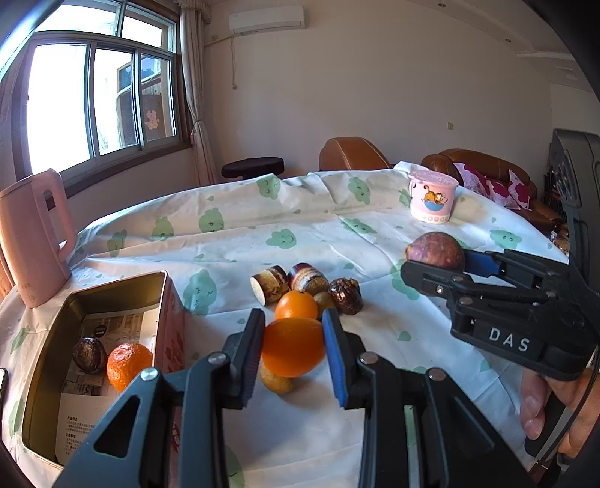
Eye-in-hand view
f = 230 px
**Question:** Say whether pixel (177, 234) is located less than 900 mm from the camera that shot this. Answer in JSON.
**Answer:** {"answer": true}

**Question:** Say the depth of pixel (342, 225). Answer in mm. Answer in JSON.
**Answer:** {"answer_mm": 366}

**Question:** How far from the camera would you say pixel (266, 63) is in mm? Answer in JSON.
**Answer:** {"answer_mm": 1747}

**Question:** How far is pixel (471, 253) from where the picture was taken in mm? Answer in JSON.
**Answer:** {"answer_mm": 139}

